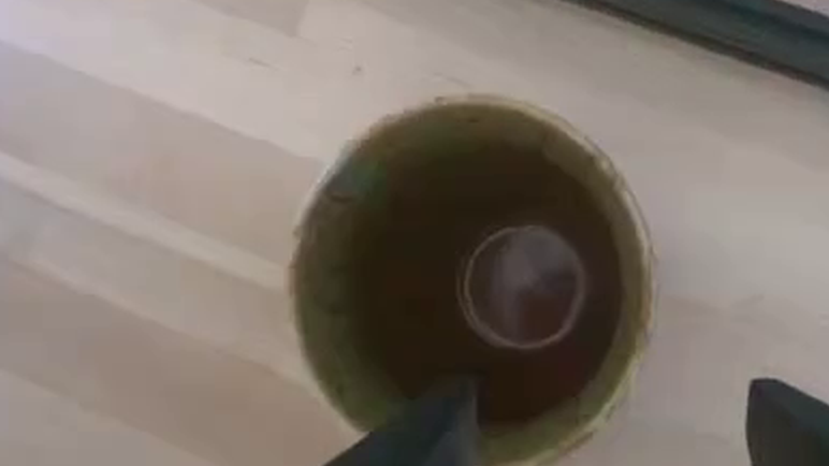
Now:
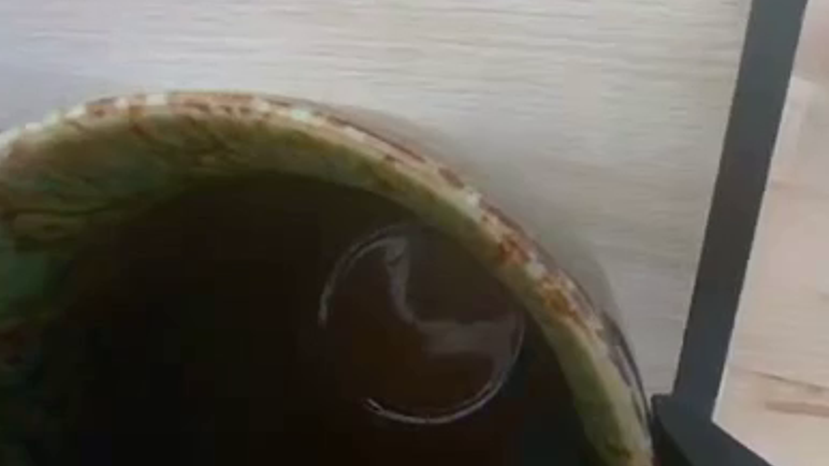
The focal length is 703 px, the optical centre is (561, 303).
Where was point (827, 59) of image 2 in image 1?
out of view
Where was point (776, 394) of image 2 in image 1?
out of view
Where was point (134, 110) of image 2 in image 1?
moved
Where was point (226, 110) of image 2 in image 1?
moved
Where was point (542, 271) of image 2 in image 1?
moved
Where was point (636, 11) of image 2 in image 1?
out of view
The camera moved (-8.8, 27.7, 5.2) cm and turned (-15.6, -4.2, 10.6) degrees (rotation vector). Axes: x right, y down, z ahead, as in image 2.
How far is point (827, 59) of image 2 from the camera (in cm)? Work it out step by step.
Same point in image 1: out of view, so can't triangulate
Estimated depth ≈ 31.0 cm
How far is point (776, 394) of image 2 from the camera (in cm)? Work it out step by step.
Same point in image 1: out of view, so can't triangulate
Estimated depth ≈ 35.9 cm
